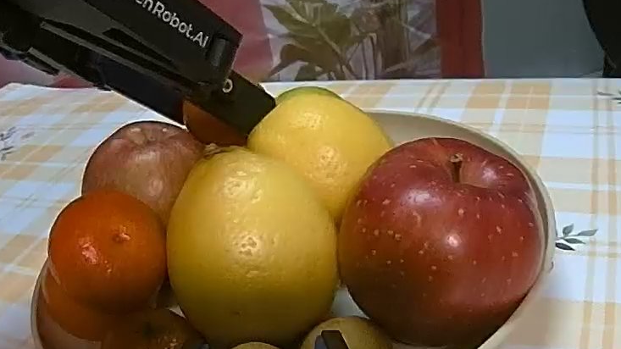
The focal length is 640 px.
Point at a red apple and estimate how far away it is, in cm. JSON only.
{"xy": [444, 225], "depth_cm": 16.3}
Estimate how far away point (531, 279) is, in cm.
16.4
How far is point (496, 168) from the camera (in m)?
0.179
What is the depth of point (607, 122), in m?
0.298
